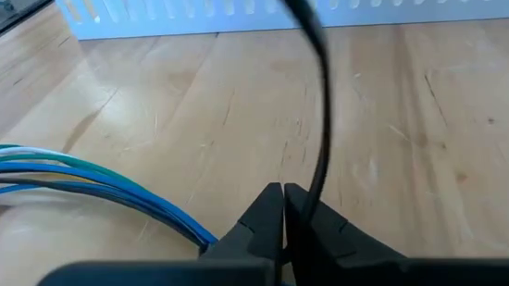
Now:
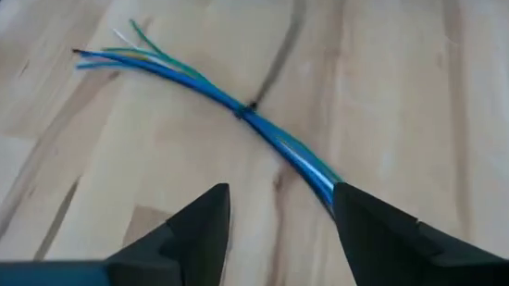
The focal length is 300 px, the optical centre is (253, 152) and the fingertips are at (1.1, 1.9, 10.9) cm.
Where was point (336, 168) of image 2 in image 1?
out of view
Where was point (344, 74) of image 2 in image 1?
[456, 180]
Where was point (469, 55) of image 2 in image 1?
out of view
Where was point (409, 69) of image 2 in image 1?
out of view
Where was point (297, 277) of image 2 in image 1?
out of view
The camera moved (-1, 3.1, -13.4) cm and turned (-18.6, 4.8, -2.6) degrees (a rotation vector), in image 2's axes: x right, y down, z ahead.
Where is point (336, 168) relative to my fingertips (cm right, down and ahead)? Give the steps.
Match in image 1: out of view, so can't triangulate
Depth ≈ 21.7 cm
Right of the camera = (x - centre x) · depth / focal length = (336 - 253) · 21.7 / 300 = 6.0 cm
Down from the camera = (y - centre y) · depth / focal length = (168 - 152) · 21.7 / 300 = 1.2 cm
From the fingertips = (right, down, depth) - fingertips = (6.0, 1.2, 21.7) - (1.1, 1.9, 10.9) = (4.9, -0.7, 10.8) cm
Between the fingers? no
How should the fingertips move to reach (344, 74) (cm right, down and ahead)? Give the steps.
Match in image 1: (456, 180)
Lens distortion: small
Corrected for the turn = (456, 180) rotated by (18.6, -4.8, 2.6) degrees = (425, 91)
Disparity in x = 425 - 344 = 81 px
Pixels from centre = 425 - 253 = 172 px
Depth = (focal length · move right - pixels from centre · move ahead) / disparity = (300 · (-1) - 172 · (-13.4)) / 81 = (-300 - (-2304.8)) / 81 = 2004.8 / 81 = 24.8 cm
Right of the camera = (x - centre x) · depth / focal length = (344 - 253) · 24.8 / 300 = 7.5 cm
Down from the camera = (y - centre y) · depth / focal length = (74 - 152) · 24.8 / 300 = -6.4 cm
From the fingertips = (right, down, depth) - fingertips = (7.5, -6.4, 24.8) - (1.1, 1.9, 10.9) = (6.4, -8.3, 13.9) cm
Between the fingers? no
